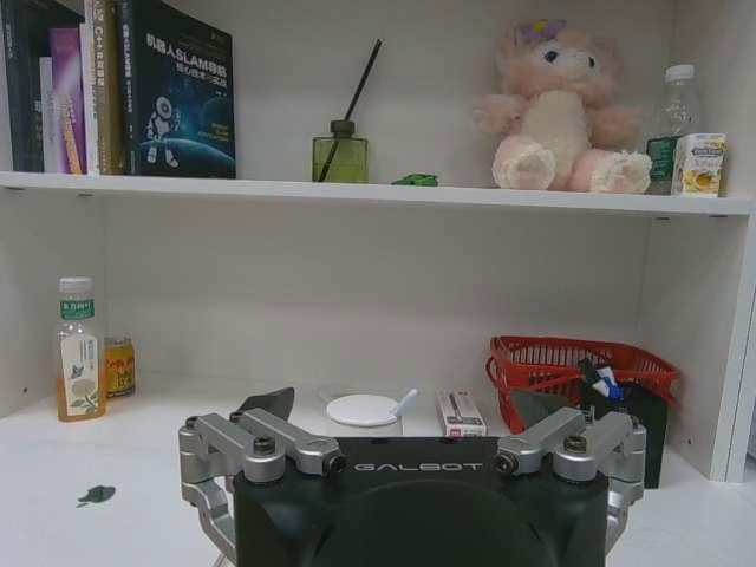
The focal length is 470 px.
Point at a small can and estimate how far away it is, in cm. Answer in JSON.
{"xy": [119, 349], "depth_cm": 73.9}
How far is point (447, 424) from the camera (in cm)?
66.2
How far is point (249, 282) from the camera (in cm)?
84.3
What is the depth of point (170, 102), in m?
0.681
